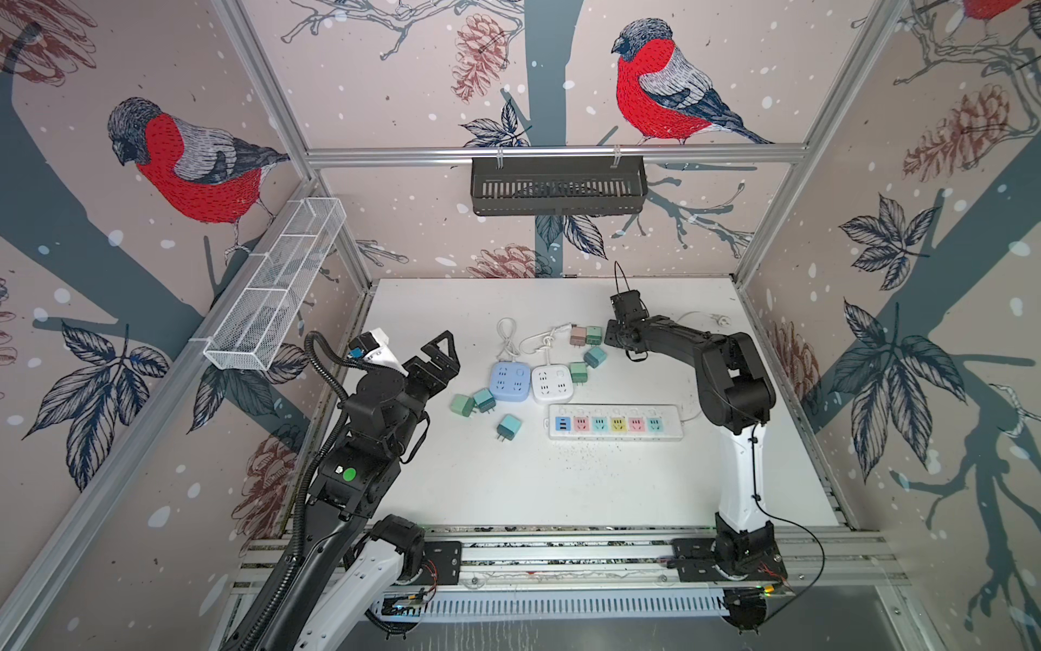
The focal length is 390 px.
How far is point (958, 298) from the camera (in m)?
0.597
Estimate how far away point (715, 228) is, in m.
1.141
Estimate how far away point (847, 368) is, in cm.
83.6
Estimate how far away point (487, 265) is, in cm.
124.2
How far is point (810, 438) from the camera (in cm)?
95.7
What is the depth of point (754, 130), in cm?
92.0
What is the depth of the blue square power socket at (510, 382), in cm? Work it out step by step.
Edge pixels: (489, 382), (531, 382)
Actual span ≈ 10.3 cm
Span in the image = 531 − 489 = 42 px
Distance = focal length × actual span / span in the image = 390 × 10.3 / 42 = 95.6 cm
